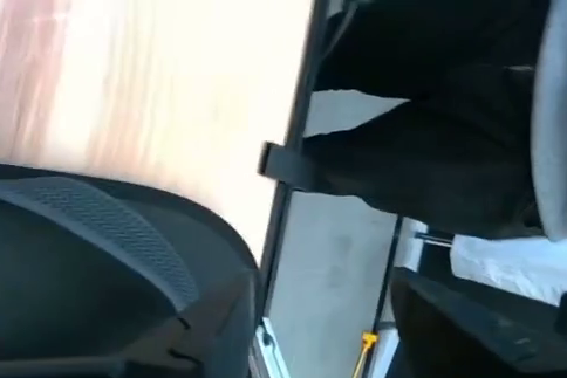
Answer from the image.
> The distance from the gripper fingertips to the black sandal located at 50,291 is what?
14.1 cm.
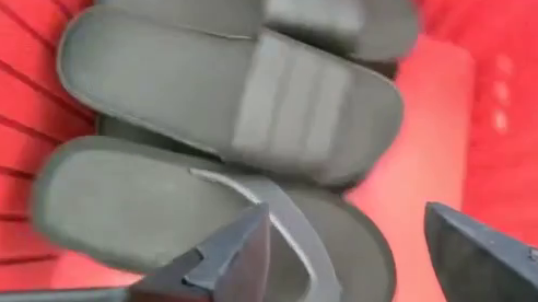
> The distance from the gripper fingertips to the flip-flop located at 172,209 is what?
17.5 cm.
